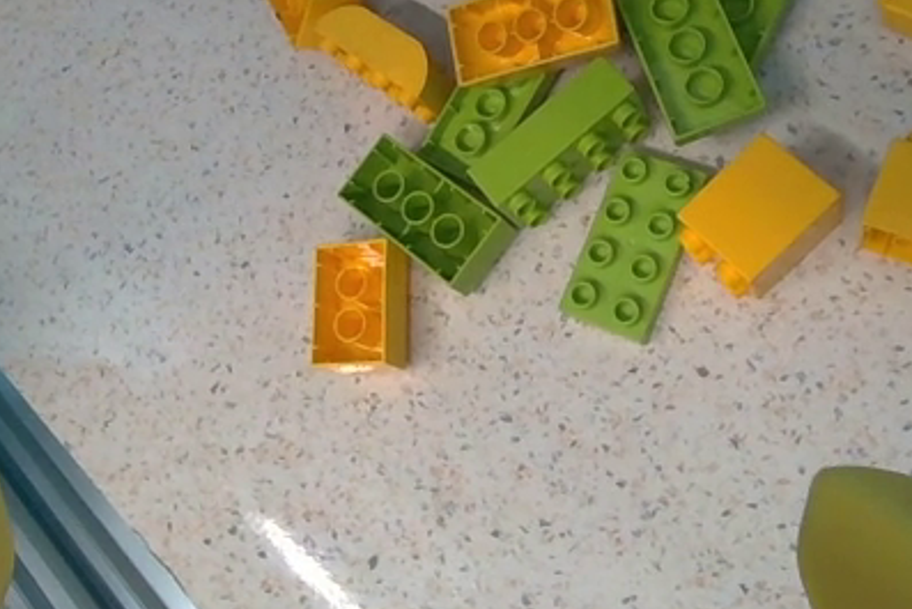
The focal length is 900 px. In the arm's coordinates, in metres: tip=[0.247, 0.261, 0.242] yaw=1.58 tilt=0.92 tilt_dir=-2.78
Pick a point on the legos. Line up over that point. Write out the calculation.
Legos: at (570, 113)
Going straight down, the gripper lands at: (694, 529)
Offset right in the picture: about -0.021 m
Offset up in the picture: about 0.137 m
Picture right, in the arm's axes = (cos(yaw), sin(yaw)) = (cos(1.58), sin(1.58)) = (-0.009, 1.000)
Picture up, in the arm's axes = (-sin(yaw), cos(yaw)) = (-1.000, -0.009)
Move = offset right * picture right + offset up * picture up = -0.021 * (-0.009, 1.000) + 0.137 * (-1.000, -0.009) = (-0.137, -0.022) m
New position = tip + move = (0.247, 0.261) + (-0.137, -0.022) = (0.110, 0.239) m
Distance to move = sqrt((-0.137)^2 + (-0.022)^2) = 0.139 m
Lined up already (within 0.02 m)? 0.139 >= 0.02, so no
